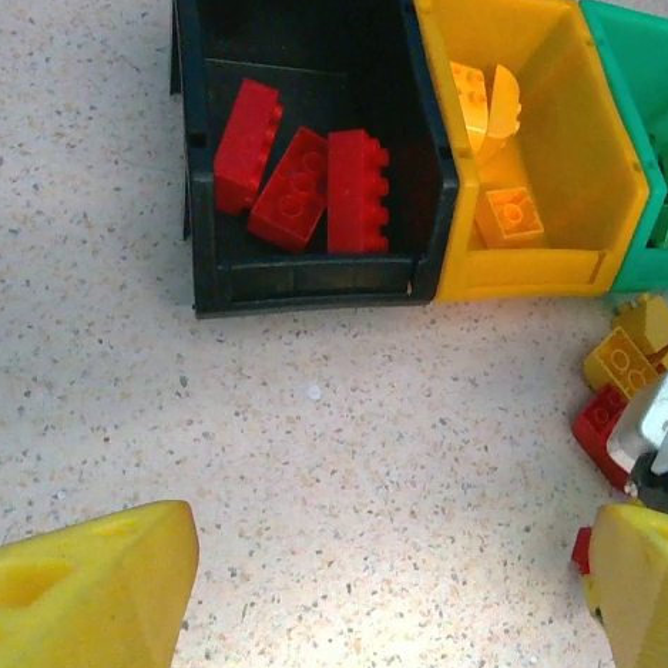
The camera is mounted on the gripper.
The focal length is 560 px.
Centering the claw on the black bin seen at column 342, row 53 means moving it 0.033 meters to the left and 0.070 meters up.
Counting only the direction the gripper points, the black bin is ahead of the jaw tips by 0.313 meters.
